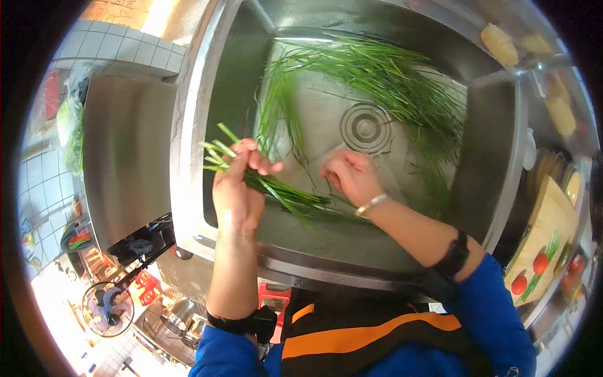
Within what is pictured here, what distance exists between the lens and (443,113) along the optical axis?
0.313 m

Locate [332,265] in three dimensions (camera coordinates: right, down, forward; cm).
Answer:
(3.3, 10.4, 28.6)

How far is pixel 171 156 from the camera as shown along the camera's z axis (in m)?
0.258

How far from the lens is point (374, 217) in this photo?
24.9cm

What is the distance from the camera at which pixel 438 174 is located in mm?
354

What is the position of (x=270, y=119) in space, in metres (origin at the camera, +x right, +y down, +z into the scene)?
(-0.084, -0.162, 0.369)

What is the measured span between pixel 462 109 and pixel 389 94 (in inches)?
7.58

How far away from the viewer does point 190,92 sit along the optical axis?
0.226 metres

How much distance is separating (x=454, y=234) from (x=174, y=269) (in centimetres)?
209.1

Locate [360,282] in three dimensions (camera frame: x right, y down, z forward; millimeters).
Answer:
(81, 139, 290)

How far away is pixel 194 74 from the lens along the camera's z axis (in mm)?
215

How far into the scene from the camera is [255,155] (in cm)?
22.7

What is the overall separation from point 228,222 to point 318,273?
0.537 feet

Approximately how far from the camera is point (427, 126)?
33.0cm

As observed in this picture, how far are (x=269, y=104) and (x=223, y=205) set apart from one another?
0.841 feet

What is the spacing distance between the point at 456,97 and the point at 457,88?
0.025m

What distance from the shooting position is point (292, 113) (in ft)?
1.193
